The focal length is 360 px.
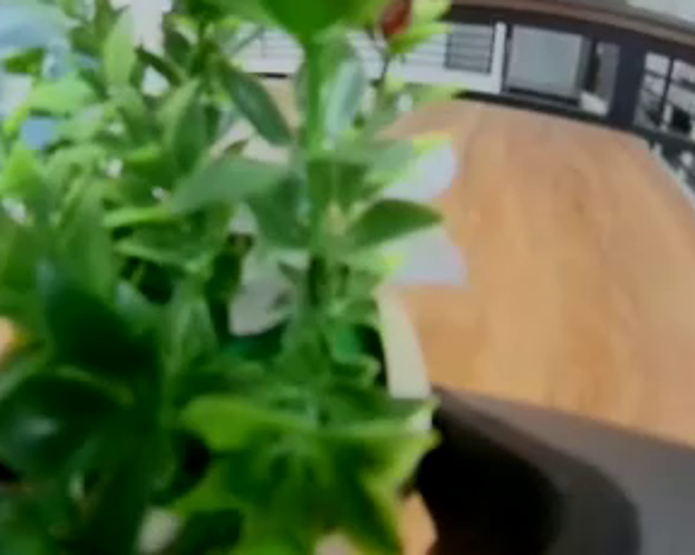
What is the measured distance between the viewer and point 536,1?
0.606m

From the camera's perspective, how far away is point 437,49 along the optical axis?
5.704 metres

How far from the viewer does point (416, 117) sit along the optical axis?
1.884 feet

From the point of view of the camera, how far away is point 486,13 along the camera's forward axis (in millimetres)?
650

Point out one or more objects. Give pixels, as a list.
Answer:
- flowers (223, 331)
